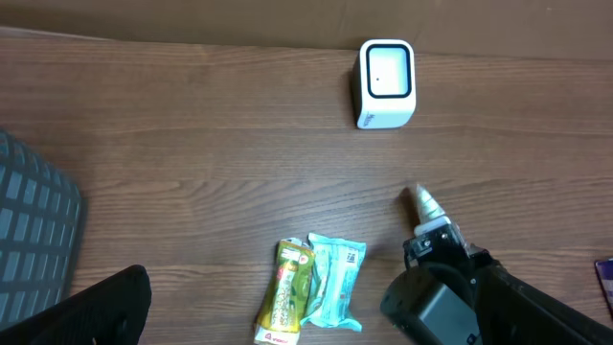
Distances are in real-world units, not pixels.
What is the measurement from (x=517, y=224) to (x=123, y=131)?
65.9 centimetres

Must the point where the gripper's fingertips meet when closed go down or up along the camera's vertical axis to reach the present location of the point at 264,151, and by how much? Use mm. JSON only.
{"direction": "up", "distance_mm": 68}

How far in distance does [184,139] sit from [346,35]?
1.096 feet

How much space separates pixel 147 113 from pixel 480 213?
569 millimetres

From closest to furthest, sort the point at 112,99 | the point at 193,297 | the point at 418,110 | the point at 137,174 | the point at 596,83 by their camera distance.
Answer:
the point at 193,297 < the point at 137,174 < the point at 112,99 < the point at 418,110 < the point at 596,83

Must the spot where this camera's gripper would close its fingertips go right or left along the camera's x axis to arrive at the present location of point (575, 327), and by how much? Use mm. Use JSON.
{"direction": "right", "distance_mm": 51}

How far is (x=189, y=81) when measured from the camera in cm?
52.4

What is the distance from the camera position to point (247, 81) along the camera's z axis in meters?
0.54

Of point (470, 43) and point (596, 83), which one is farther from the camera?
point (596, 83)

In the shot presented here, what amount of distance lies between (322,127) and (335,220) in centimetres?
15.8

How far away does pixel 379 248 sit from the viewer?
18.75 inches

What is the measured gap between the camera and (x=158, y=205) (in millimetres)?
457

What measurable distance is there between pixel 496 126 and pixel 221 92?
500 mm

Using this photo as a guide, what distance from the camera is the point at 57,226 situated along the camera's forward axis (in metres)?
0.36

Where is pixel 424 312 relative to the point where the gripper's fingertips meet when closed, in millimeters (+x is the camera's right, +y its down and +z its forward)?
(89, 72, 139)

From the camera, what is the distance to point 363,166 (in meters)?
0.52

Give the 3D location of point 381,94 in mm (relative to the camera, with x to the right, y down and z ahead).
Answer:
(113, -123, 482)

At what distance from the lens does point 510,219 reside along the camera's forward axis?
51.7 cm

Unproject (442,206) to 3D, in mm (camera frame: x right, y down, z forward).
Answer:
(221, 54, 510)

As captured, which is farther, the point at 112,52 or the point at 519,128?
the point at 519,128

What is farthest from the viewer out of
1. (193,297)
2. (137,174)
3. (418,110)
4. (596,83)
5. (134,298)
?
(596,83)

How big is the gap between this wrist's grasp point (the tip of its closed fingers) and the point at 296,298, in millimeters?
337

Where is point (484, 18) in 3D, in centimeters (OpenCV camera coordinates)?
(30.1, -26.6, 52.8)

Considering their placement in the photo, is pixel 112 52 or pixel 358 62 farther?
pixel 112 52

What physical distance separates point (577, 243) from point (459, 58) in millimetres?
388

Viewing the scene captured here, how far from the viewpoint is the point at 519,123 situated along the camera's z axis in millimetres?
579

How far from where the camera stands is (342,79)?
56.2 cm
